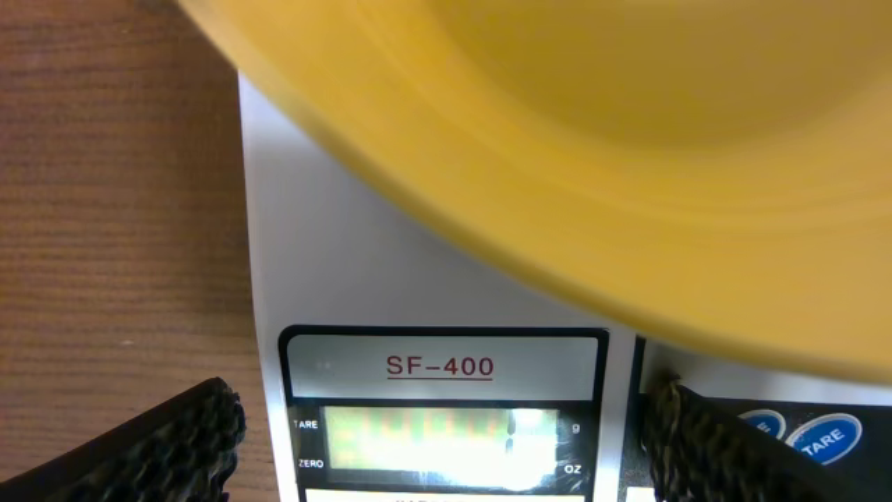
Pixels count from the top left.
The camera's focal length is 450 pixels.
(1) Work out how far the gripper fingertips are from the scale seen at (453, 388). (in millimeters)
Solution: Estimated at 5 mm.
